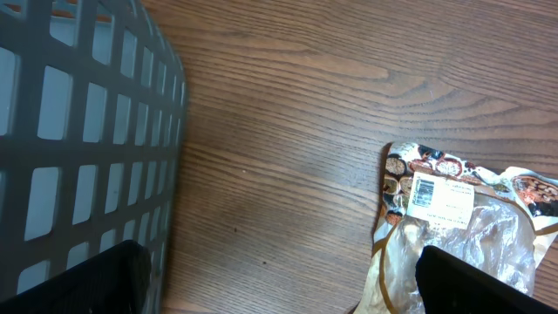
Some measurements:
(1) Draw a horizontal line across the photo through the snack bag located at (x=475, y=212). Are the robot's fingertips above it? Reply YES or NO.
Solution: NO.
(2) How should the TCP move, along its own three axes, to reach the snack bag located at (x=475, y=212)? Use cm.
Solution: Move the gripper 16.8 centimeters to the right, 7.6 centimeters down and 12.6 centimeters forward.
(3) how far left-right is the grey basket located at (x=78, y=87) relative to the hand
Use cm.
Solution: Best guess: 8.5 centimeters to the left.
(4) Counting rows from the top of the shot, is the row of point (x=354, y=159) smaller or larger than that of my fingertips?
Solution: The row number is smaller for point (x=354, y=159).
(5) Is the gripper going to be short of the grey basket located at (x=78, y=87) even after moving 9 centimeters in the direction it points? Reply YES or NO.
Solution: NO.
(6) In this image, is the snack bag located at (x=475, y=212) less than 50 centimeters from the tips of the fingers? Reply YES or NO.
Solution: YES.
